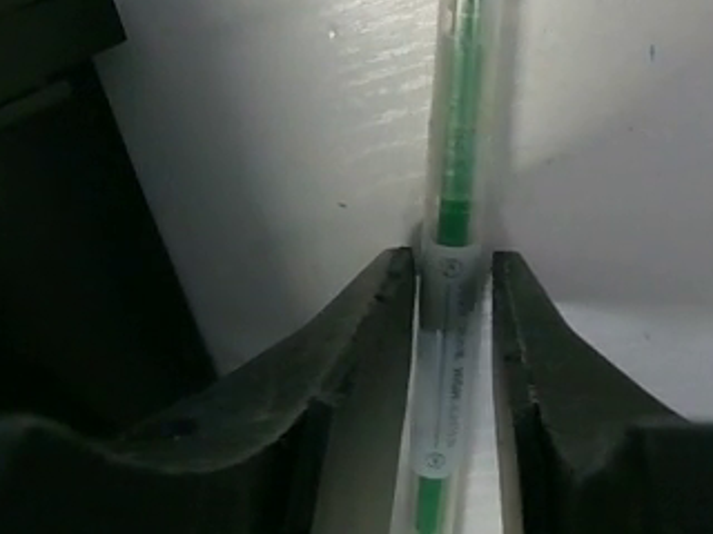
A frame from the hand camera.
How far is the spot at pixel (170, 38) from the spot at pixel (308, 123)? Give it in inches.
1.1
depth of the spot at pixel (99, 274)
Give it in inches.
5.8
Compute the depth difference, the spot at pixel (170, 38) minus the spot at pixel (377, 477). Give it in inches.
1.8
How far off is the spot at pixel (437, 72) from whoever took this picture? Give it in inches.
5.3
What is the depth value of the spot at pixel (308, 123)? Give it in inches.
5.8
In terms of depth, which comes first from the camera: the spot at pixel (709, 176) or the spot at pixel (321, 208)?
spot at pixel (709, 176)
